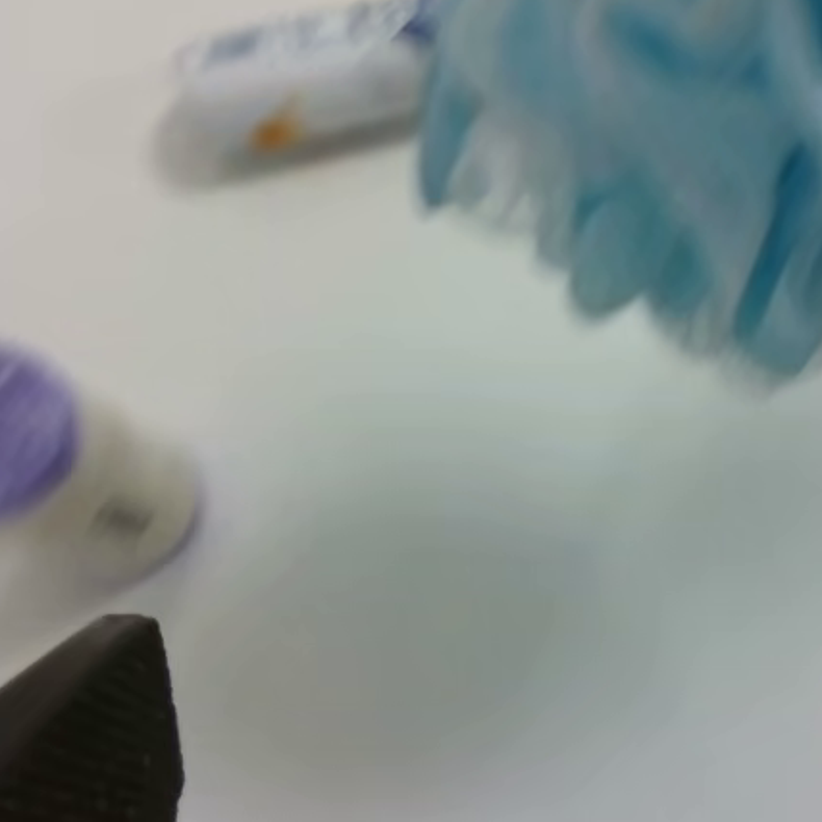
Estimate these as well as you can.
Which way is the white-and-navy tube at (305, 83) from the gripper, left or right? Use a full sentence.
Horizontally, the white-and-navy tube at (305, 83) is offset from the gripper to the left.
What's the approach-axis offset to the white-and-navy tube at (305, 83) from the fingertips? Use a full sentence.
The axial distance from the jaws to the white-and-navy tube at (305, 83) is 39.5 centimeters.
